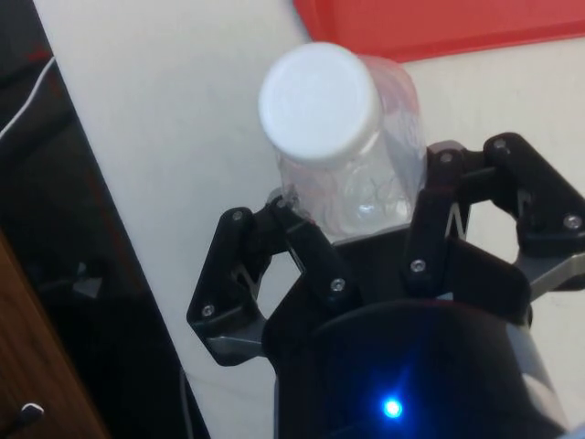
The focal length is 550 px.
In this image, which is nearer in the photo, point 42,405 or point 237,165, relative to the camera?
point 237,165

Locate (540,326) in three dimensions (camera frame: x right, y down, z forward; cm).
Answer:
(26.8, 10.6, 61.1)

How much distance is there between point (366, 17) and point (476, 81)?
10.9cm

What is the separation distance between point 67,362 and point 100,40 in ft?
1.746

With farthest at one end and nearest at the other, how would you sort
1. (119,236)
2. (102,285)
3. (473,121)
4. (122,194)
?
(102,285)
(119,236)
(122,194)
(473,121)

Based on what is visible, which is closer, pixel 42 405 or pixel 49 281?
pixel 42 405

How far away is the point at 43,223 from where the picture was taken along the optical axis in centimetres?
172.0

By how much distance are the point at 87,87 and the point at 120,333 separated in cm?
140.4

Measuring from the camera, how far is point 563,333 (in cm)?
61.0

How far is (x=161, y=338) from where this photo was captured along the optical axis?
168.7cm

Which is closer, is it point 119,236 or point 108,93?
point 108,93

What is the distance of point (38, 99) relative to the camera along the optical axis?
1.256 meters

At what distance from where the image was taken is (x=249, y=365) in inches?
28.55

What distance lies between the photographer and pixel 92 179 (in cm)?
159.5

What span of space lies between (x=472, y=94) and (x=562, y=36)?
8.1 cm

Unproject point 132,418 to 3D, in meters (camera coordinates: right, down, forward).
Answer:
(-0.485, 0.564, 1.676)

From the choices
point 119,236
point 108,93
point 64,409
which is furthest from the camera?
point 119,236

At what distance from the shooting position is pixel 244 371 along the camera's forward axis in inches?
28.87

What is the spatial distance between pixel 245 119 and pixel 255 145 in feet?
0.094

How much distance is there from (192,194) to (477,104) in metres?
0.300

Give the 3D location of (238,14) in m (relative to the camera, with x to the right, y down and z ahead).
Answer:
(-0.049, -0.188, 0.488)

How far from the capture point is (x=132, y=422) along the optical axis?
1.673 metres

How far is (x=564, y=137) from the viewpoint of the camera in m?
0.496
